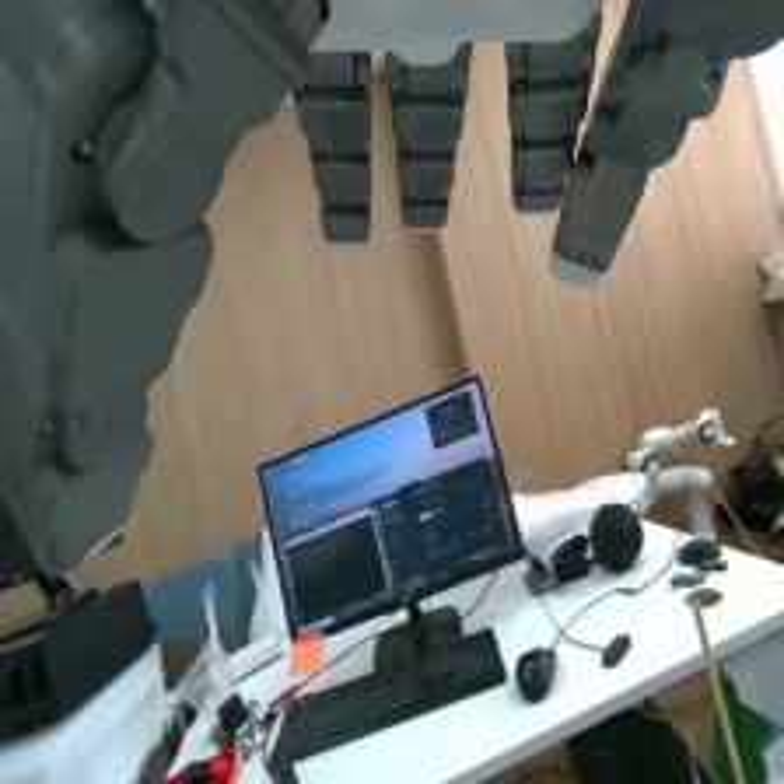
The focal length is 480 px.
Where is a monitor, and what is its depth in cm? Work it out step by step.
Position in the image: (397, 509)
Endpoints: (276, 555), (502, 469)
Apparent size = √((502 - 276)² + (555 - 469)²) = 242 px
True size ≈ 53.0 cm
Distance from the camera = focal length × true size / apparent size = 480 × 53.0 / 242 = 105.1 cm
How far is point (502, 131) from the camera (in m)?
2.760
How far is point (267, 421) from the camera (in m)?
2.781
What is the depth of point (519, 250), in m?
2.716
